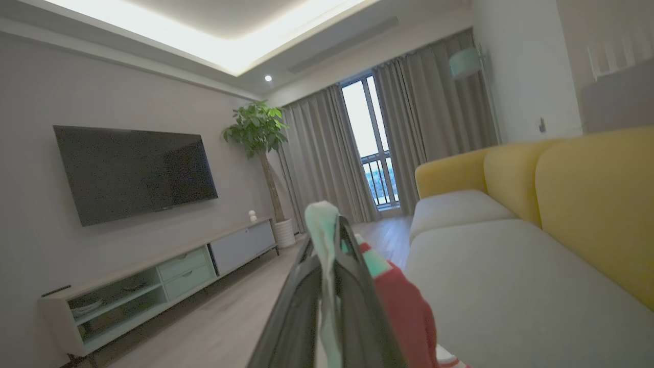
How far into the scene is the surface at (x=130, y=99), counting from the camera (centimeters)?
220.6 centimeters.
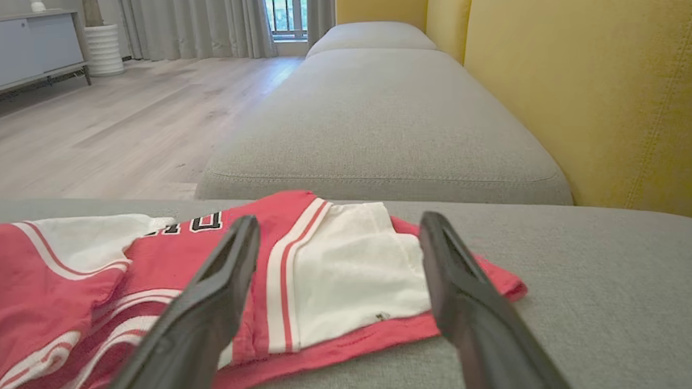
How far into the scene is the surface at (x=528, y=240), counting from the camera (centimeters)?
34.3 centimeters.
